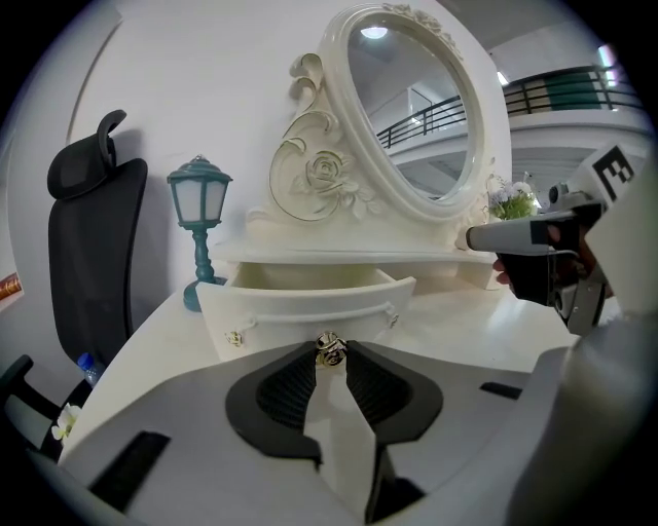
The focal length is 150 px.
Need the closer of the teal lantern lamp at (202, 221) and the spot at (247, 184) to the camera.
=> the teal lantern lamp at (202, 221)
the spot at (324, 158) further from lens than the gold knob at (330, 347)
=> yes
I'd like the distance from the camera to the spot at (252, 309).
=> 7.8 cm
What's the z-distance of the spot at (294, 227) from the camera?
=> 24.4 cm
